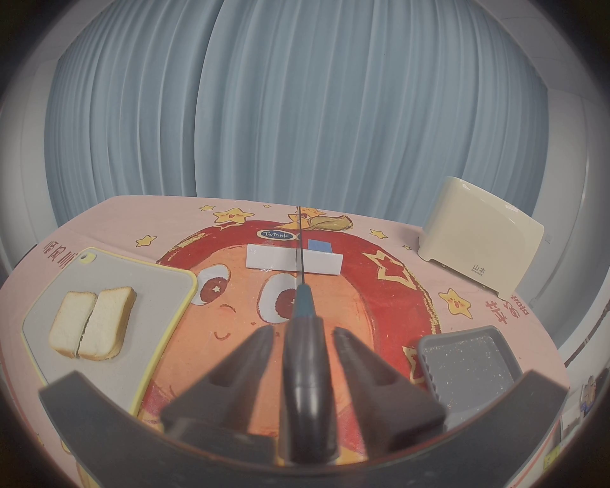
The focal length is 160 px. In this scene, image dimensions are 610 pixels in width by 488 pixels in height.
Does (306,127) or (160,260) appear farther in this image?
(306,127)

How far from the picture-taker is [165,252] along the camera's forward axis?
189 millimetres

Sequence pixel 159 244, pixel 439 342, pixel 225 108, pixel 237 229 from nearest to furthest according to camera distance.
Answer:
1. pixel 439 342
2. pixel 159 244
3. pixel 237 229
4. pixel 225 108

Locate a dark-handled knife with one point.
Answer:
[305, 362]

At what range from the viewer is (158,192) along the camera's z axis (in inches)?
32.67

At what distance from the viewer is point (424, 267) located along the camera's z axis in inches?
9.70

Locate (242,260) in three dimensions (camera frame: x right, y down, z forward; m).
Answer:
(-0.080, 0.021, 0.205)

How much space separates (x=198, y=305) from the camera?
136 mm

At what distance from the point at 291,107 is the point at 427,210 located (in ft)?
3.301

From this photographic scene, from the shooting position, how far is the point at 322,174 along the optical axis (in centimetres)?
82.5

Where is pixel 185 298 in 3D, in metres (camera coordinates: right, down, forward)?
(-0.116, 0.053, 0.135)

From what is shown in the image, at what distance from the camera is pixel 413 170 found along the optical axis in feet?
2.619

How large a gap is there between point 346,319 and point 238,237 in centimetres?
19.6

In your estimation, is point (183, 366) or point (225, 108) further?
point (225, 108)

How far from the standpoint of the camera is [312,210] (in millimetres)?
400

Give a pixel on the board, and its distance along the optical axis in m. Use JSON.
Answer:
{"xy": [159, 299], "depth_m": 0.125}

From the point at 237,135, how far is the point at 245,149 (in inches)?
3.33

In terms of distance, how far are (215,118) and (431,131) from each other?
116.5 centimetres

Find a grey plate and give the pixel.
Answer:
(467, 368)

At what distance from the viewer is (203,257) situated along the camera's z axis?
0.195 meters
